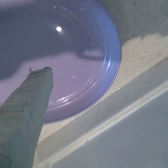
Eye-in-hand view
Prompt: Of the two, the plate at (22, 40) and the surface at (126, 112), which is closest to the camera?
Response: The plate at (22, 40)

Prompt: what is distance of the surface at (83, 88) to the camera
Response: Approximately 297 millimeters

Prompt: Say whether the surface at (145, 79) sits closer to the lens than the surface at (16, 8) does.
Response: Nope

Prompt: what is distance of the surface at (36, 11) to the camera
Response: Approximately 219 millimeters

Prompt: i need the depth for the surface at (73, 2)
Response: Approximately 211 millimeters

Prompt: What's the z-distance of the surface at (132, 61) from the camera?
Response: Approximately 311 millimeters

